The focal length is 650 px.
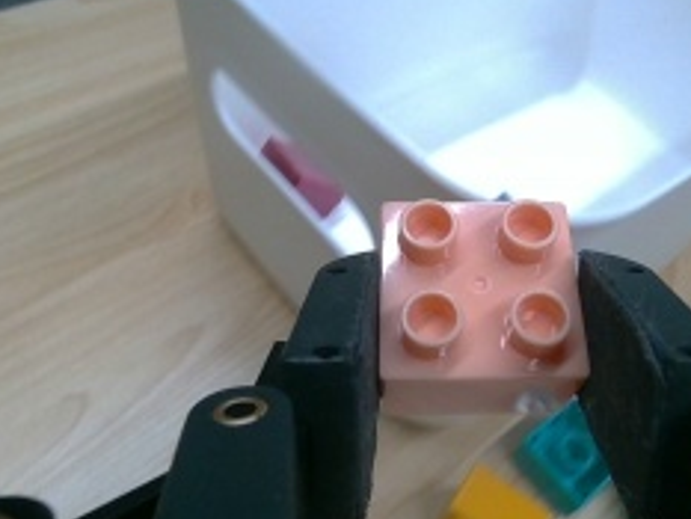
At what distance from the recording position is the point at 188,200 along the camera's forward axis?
12.51 inches

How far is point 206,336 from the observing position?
10.89 inches

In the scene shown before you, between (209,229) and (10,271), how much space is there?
0.083 m

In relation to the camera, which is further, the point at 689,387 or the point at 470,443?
the point at 470,443

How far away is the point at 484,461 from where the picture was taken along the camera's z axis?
0.831 feet

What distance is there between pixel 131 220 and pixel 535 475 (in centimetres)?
20.9

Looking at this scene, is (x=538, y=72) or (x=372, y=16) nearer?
(x=372, y=16)

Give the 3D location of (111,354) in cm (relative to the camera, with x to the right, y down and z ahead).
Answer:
(-9.3, 3.8, 26.9)

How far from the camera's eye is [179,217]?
31.1cm

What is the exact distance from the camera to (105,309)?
0.281 metres

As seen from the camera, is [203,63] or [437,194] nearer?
[437,194]

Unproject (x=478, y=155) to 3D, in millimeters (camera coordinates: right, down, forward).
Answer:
(73, -56, 344)

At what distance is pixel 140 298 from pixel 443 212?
0.679 feet

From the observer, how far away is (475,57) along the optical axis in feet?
1.234

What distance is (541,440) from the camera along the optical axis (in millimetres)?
241

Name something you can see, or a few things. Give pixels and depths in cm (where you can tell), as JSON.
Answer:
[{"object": "peach brick", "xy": [478, 306], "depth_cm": 10.1}, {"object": "white bin", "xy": [615, 54], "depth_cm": 36.2}, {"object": "red block", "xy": [298, 179]}]

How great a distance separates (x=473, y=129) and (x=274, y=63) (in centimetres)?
20.6

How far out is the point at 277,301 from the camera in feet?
0.949
